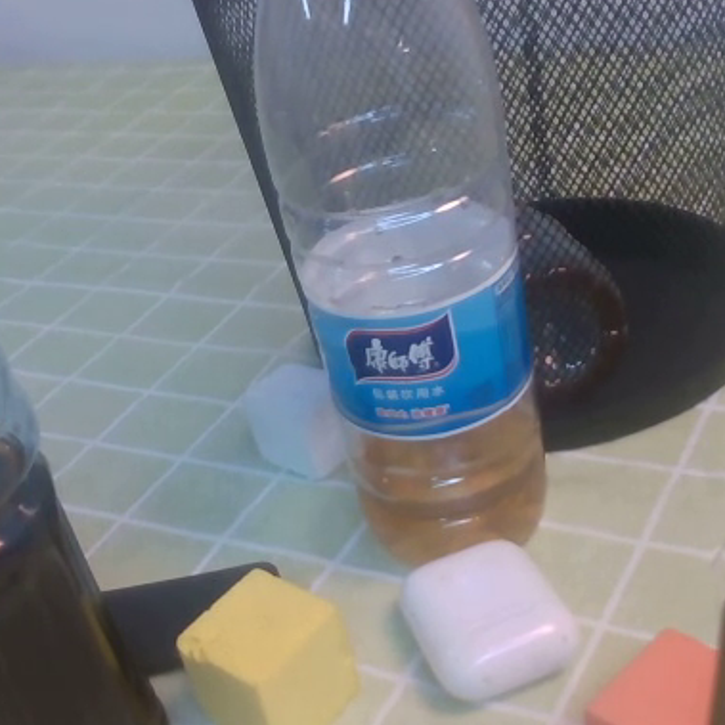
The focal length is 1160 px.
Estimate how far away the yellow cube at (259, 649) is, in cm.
39.6
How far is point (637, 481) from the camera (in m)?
0.477
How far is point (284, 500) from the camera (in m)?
0.508
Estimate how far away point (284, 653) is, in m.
0.368
